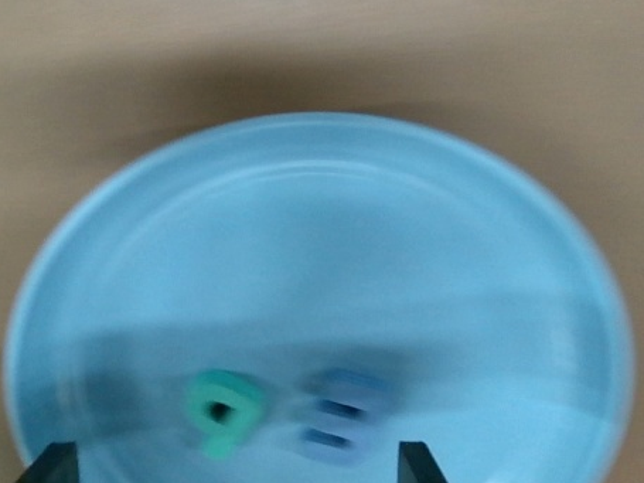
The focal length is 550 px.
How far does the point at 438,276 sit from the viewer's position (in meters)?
0.18

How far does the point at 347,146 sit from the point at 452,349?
0.08 metres

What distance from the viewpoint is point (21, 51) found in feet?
0.50

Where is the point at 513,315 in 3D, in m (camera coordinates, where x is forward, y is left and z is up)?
(0.186, -0.062, -0.024)

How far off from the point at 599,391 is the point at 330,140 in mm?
120

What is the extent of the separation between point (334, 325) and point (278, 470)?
64 mm

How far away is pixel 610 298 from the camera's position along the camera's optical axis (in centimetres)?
16.9

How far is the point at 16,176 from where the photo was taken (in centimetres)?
16.4

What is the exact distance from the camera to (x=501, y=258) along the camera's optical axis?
177 mm

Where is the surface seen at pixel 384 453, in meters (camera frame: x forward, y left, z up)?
(0.205, -0.023, -0.079)

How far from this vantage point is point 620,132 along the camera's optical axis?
0.18 meters

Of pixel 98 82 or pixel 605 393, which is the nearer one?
pixel 98 82

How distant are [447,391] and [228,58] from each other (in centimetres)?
13.4

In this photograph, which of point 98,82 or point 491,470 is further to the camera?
point 491,470

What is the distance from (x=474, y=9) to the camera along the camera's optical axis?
16.0cm

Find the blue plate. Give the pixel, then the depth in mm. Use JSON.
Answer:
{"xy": [313, 227], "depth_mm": 174}

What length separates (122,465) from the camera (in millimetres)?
191
